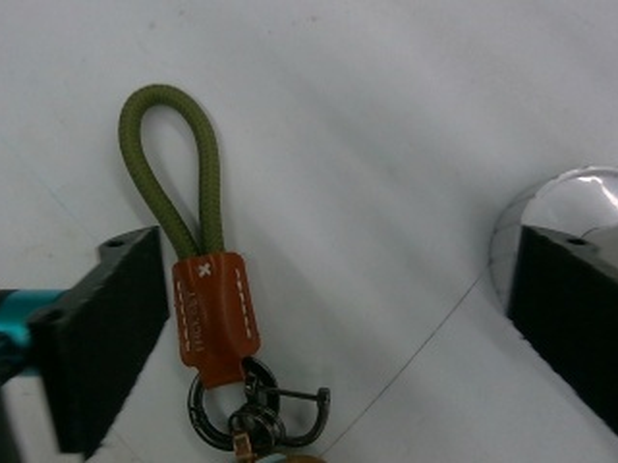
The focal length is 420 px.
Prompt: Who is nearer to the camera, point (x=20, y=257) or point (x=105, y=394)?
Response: point (x=105, y=394)

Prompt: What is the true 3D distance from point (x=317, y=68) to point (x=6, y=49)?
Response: about 12.1 centimetres

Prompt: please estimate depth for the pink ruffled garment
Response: not in view

